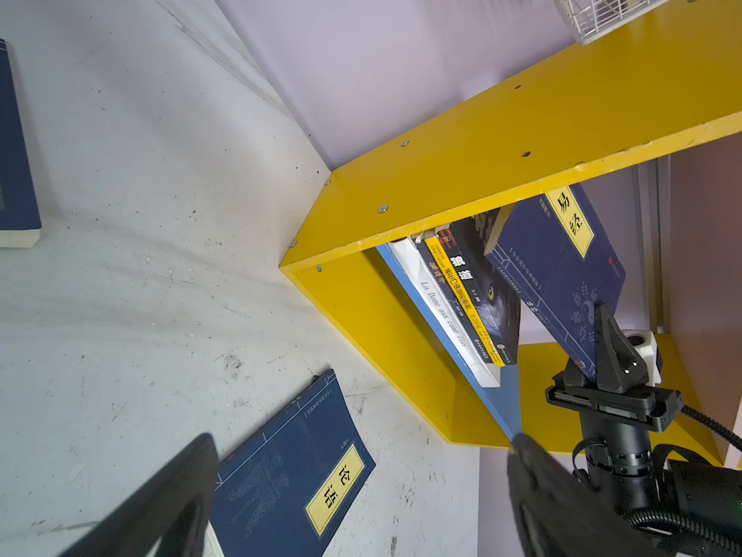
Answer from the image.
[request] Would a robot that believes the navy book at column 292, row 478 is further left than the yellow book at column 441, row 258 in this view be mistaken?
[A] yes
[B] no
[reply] [B]
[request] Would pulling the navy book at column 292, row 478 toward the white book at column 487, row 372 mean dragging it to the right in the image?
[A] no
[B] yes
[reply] [B]
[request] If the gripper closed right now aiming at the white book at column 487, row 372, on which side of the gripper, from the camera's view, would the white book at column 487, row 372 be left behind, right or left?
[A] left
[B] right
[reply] [B]
